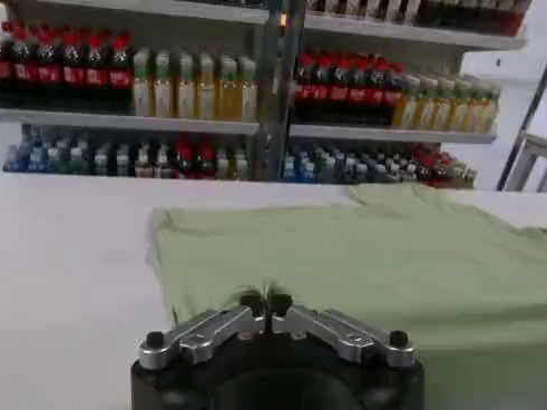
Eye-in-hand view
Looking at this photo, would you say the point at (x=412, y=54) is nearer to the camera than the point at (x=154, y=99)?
Nope.

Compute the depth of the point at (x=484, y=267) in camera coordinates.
47.7 cm.

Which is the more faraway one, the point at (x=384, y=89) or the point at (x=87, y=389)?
The point at (x=384, y=89).

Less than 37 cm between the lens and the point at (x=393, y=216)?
Nope.

